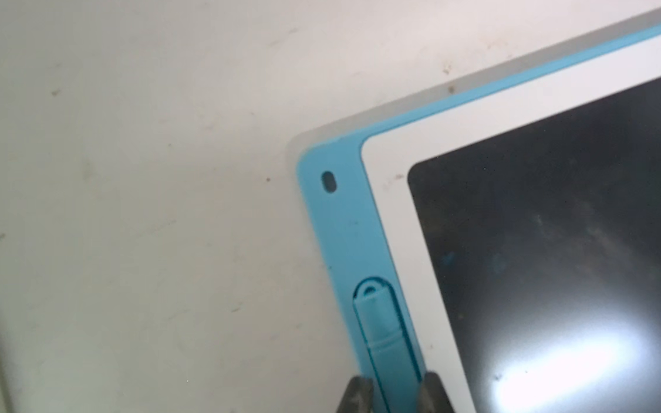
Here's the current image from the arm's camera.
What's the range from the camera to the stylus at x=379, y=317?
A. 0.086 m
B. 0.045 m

A.

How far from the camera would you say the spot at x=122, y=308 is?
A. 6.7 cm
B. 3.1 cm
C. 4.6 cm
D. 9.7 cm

D.

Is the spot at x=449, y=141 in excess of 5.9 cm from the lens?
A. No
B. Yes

B.

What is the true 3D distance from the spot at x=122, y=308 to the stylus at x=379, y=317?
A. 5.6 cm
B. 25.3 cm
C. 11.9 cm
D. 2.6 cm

A.

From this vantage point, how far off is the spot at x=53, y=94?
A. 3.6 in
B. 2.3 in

A.

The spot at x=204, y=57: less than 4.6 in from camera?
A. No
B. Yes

B.

